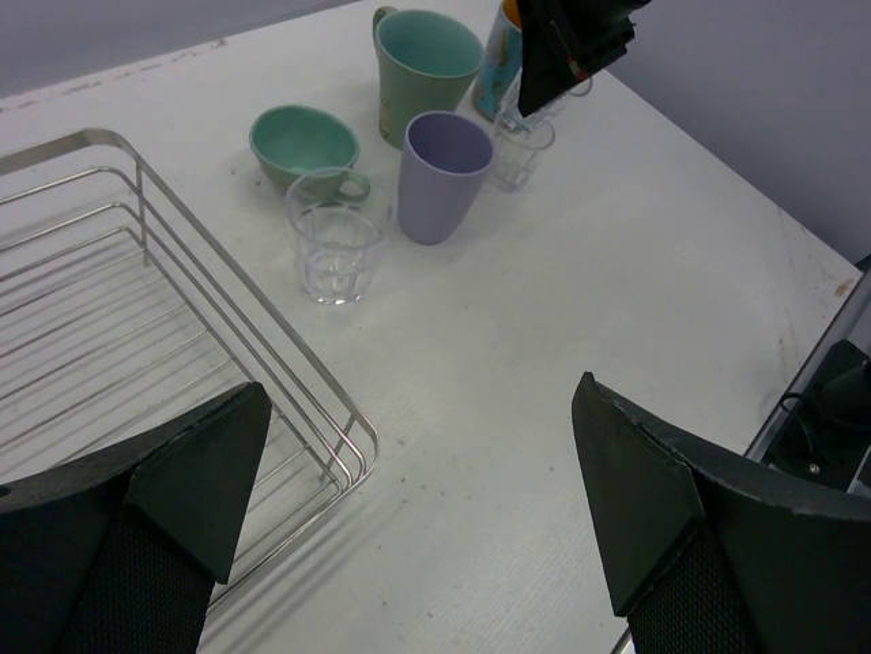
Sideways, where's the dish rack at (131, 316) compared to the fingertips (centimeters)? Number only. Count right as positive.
-23.6
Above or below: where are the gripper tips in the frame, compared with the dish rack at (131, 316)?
below
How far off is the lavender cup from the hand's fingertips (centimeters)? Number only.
38.5
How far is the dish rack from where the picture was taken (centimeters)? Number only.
41.4
